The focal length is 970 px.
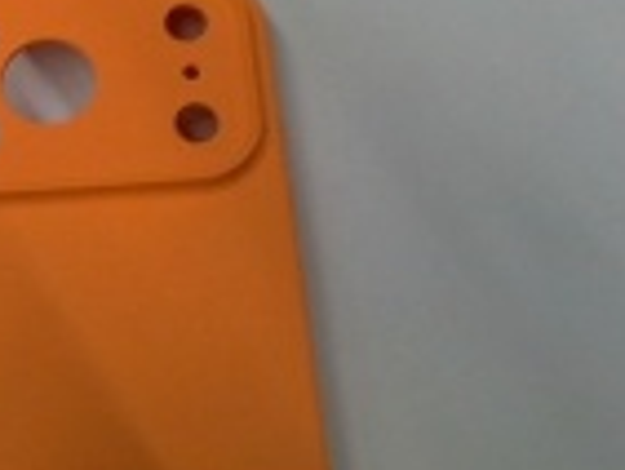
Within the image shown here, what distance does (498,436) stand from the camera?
6.85 inches

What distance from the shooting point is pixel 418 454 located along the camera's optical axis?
17.0 centimetres

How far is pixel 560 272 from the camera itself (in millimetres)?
186

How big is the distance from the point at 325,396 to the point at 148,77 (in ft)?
0.211

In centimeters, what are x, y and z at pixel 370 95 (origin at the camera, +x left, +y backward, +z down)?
(-1.0, -19.3, -2.7)

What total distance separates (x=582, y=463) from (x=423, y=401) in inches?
1.10

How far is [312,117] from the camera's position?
18.9 centimetres

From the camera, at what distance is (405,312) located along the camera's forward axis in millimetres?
179

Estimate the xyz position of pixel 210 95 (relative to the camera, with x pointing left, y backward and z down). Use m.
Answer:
(0.018, -0.171, -0.025)

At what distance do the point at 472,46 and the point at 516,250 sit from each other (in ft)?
0.140

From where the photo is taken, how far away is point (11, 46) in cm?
16.9

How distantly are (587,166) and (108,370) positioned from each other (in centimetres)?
9.9

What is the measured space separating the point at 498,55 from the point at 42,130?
0.092m

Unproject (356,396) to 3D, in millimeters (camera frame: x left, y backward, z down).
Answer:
(-7, -172, 28)

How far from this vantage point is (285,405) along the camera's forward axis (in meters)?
0.158

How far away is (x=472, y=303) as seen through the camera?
0.595 ft

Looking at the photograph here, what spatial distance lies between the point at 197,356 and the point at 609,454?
2.86 inches

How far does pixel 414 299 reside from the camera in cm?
18.0
